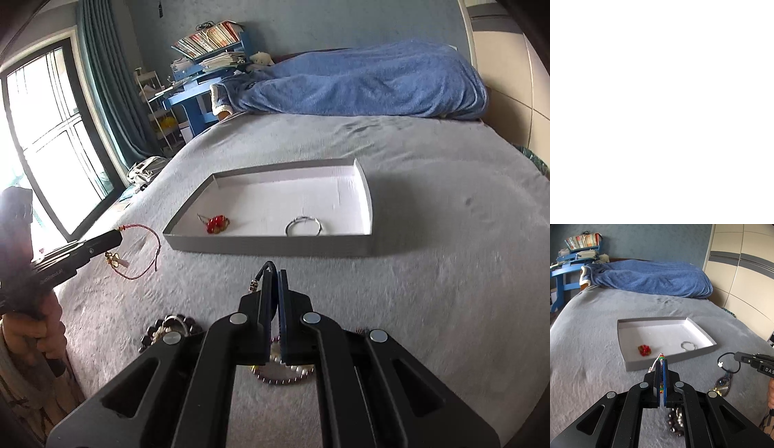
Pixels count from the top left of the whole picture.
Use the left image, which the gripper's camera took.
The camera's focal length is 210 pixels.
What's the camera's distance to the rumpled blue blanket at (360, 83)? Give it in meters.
0.707 meters

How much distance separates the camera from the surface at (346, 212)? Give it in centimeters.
28.9 centimeters

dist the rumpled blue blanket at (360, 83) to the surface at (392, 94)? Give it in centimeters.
14.8 centimeters

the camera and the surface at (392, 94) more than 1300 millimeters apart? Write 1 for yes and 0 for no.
0

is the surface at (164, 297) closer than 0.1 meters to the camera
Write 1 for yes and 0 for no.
0

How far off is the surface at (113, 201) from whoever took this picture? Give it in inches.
66.2 inches

